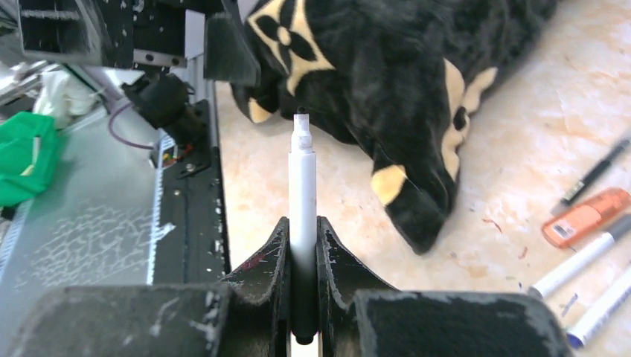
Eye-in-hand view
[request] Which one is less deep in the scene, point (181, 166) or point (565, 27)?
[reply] Point (565, 27)
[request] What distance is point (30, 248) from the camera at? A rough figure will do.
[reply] About 24 inches
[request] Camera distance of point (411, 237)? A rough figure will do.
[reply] About 13 inches
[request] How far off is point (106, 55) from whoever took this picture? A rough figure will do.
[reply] About 6 inches
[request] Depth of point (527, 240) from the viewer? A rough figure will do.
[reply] About 13 inches
